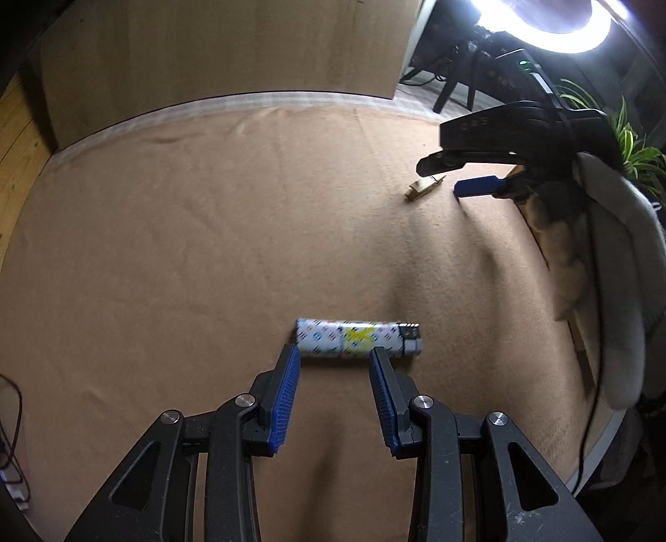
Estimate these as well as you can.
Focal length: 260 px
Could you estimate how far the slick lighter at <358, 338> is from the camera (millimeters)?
It's 153mm away.

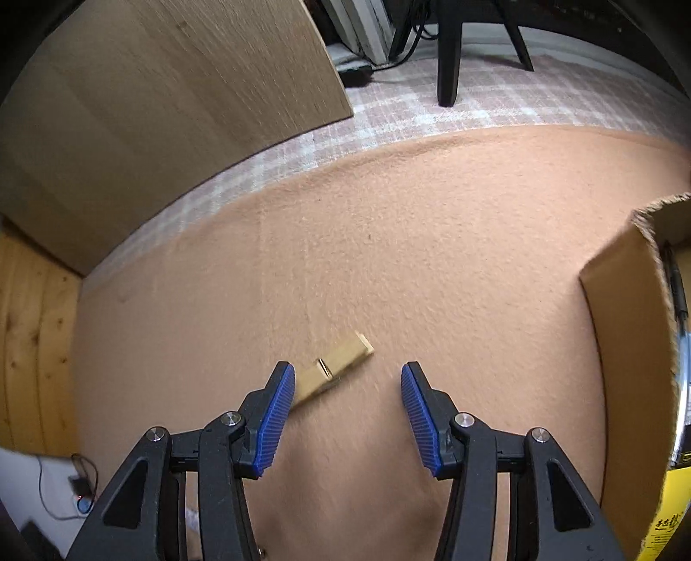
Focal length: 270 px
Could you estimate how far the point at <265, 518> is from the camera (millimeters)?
It's 129mm away.

